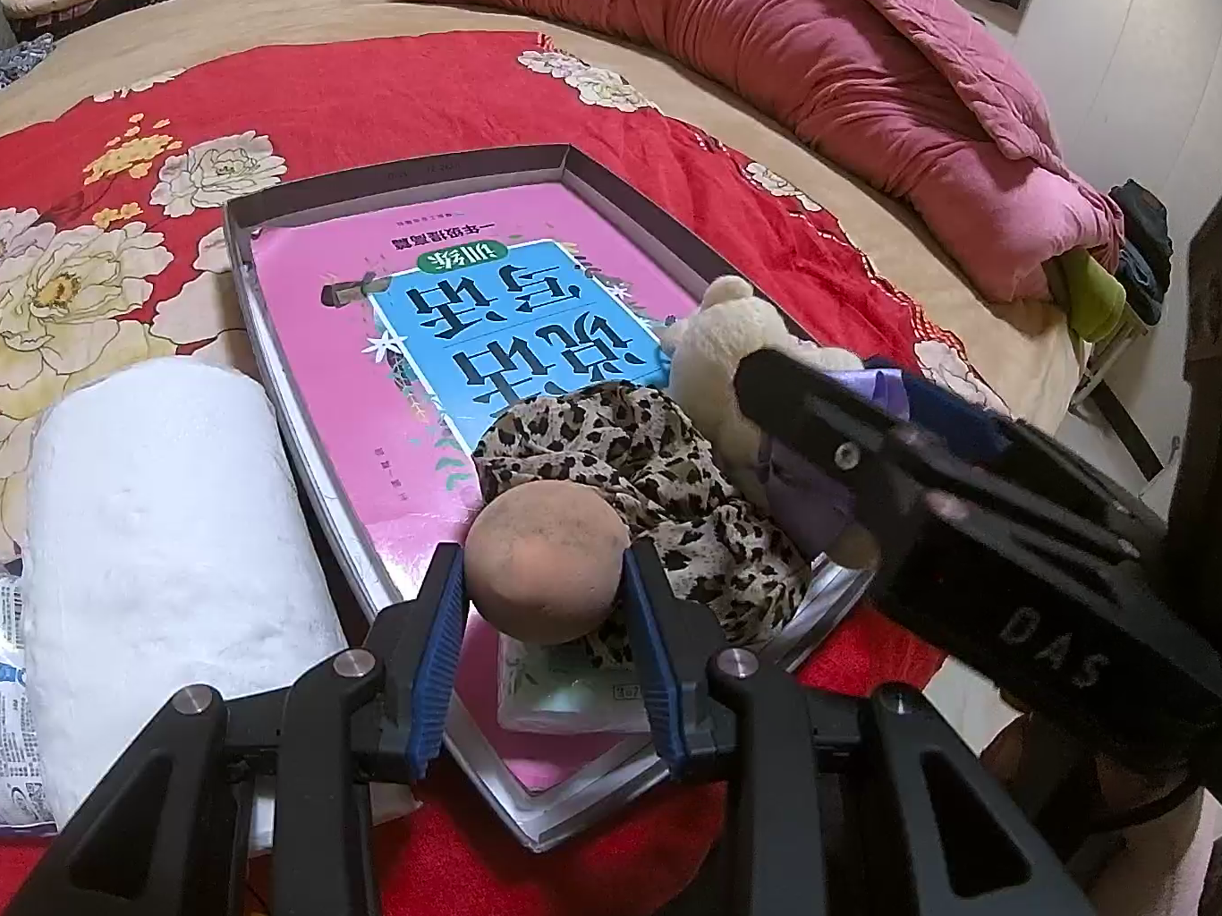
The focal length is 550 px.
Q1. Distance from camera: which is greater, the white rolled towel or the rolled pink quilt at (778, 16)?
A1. rolled pink quilt

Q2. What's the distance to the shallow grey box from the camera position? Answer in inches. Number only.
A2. 8.5

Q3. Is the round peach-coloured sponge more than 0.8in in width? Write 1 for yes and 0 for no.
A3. 1

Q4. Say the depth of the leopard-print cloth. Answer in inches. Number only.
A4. 6.1

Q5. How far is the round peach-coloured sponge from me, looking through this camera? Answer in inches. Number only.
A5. 4.1

